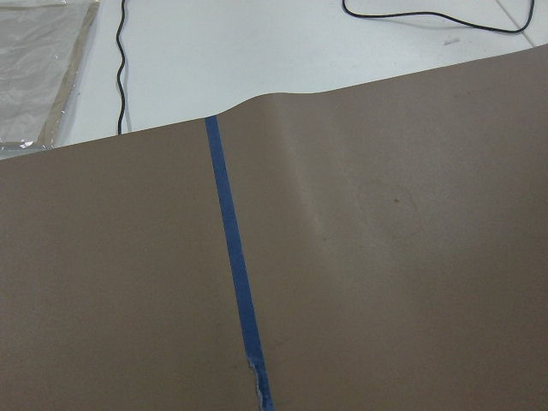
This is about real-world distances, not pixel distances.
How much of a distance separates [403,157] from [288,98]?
109 mm

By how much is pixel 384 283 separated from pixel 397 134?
0.13 m

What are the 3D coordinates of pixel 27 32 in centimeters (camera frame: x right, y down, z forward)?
(-35.0, -24.9, 56.3)

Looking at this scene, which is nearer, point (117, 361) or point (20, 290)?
point (117, 361)

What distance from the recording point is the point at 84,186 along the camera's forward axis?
12.36 inches

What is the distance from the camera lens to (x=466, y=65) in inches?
13.76

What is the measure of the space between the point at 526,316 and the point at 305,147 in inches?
7.44

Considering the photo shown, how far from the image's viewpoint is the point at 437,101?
0.33 m

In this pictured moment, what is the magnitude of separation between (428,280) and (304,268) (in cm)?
8.1

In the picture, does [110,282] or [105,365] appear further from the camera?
[110,282]

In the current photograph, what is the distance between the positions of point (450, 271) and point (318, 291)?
0.09 metres

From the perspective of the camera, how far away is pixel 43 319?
26.4 centimetres

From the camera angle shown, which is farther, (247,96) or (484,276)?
(247,96)

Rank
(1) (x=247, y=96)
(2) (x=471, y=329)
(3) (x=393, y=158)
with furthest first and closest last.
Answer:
(1) (x=247, y=96) > (3) (x=393, y=158) > (2) (x=471, y=329)

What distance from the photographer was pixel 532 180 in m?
0.29

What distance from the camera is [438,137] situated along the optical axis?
31.4cm

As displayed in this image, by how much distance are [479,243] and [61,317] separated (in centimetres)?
28.5

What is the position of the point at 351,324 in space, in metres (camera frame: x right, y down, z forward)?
(0.048, 0.073, 0.249)

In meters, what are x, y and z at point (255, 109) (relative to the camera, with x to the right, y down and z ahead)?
(-0.016, -0.084, 0.338)

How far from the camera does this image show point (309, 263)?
0.888 feet

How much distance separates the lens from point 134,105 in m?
0.49

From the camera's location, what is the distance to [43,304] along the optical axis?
0.27 m

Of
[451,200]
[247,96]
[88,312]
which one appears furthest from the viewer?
[247,96]
